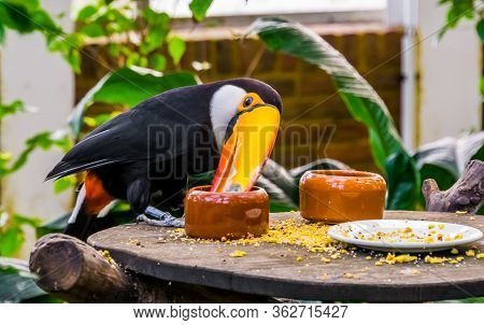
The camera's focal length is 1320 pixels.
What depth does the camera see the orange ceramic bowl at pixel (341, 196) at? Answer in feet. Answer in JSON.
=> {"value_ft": 6.4}
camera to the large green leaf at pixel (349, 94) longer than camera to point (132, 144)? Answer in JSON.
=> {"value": true}
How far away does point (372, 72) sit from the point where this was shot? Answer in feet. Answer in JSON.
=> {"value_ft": 11.4}
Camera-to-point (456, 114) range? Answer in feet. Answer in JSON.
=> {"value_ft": 11.4}
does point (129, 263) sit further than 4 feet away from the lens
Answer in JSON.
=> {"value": true}
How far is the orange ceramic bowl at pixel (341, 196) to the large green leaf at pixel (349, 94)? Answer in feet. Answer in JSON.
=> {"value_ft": 2.5}
